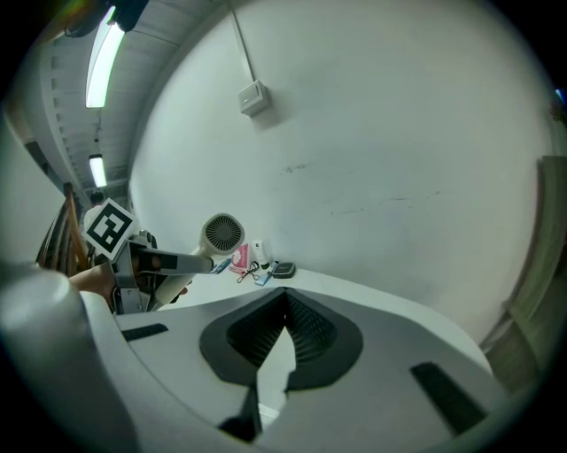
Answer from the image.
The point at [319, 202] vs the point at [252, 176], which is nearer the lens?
the point at [319, 202]

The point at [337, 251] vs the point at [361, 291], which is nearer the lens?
the point at [361, 291]

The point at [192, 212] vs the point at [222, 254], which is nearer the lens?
the point at [222, 254]

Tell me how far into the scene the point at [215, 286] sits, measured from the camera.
433 mm

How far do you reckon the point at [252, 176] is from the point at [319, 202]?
236 mm

